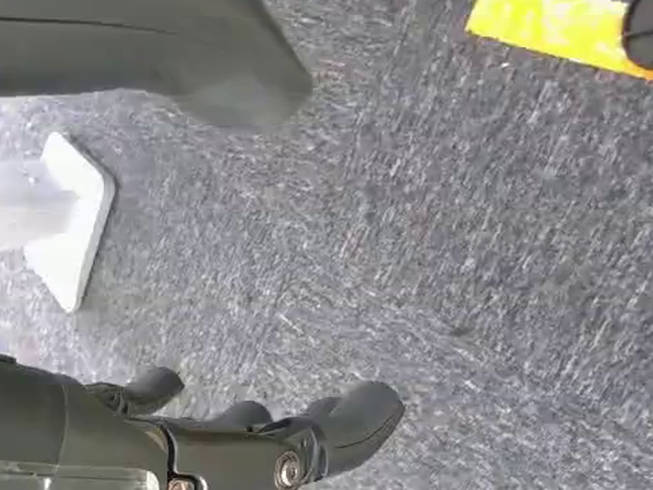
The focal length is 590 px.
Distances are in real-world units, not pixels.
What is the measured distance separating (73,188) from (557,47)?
0.953 metres

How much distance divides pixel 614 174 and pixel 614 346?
16.7cm

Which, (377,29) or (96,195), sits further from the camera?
(96,195)

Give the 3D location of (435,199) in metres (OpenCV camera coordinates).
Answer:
(0.126, -0.055, 0.725)

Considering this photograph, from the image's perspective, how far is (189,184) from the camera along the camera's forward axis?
1003 mm

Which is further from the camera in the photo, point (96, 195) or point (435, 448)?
point (96, 195)

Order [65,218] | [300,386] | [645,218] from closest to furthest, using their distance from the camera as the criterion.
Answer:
1. [645,218]
2. [300,386]
3. [65,218]

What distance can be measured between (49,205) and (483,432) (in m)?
0.908

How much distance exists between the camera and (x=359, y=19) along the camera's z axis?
788mm

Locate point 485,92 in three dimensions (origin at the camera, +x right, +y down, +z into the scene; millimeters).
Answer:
(174, -171, 688)

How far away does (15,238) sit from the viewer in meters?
1.099

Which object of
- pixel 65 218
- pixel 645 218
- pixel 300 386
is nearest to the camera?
pixel 645 218

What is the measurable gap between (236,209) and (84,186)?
17.25 inches

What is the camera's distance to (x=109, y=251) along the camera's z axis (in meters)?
1.157

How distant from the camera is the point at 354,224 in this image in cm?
79.4

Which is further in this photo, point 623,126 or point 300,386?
point 300,386

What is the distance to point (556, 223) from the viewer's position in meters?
0.641

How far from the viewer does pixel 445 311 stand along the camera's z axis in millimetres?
715

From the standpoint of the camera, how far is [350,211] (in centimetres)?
79.8

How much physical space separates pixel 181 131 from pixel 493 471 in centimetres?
71.9

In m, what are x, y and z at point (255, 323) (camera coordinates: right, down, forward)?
(-0.113, 0.123, 0.908)

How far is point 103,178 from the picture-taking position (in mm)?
1139

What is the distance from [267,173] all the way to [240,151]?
2.76 inches
